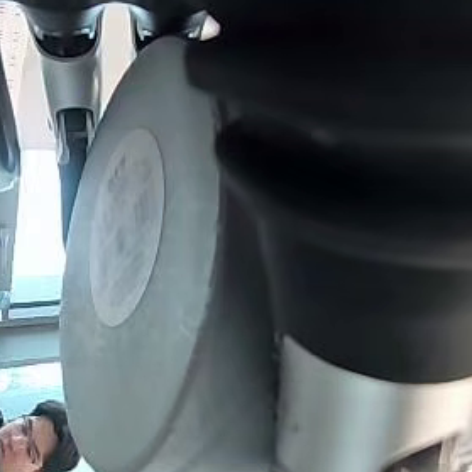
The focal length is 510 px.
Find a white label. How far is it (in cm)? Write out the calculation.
Pixel: (127, 217)
Endpoints: (115, 326), (137, 129)
Apparent size = sqrt((137 - 115)^2 + (326 - 129)^2) = 198 px
Real size: about 4.2 cm
Depth = focal length * real size / apparent size = 510 * 4.2 / 198 = 10.8 cm
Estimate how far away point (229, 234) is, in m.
0.075
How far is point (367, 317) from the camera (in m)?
0.061
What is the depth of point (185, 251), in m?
0.082
